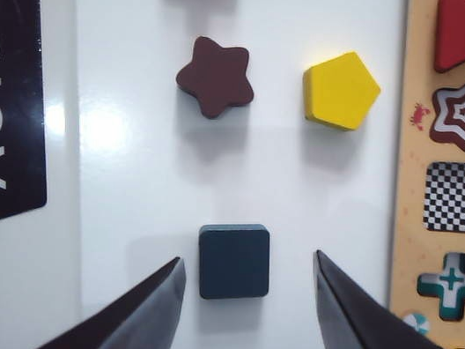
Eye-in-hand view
What's the depth to the cube at (233, 262)? Roughly is fine. Spell it out. Answer: One hundred ninety-one millimetres
Ignore everything else; how wide is the cube at (233, 262)? Roughly is fine. Spell it out. Answer: Thirty-four millimetres
Need depth of the cross cut-out at (453, 286) from the camera. Roughly is fine. Spell it out. Answer: Two hundred sixteen millimetres
depth of the star cut-out at (462, 115)
Roughly is fine. Spell it out. Answer: Two hundred four millimetres
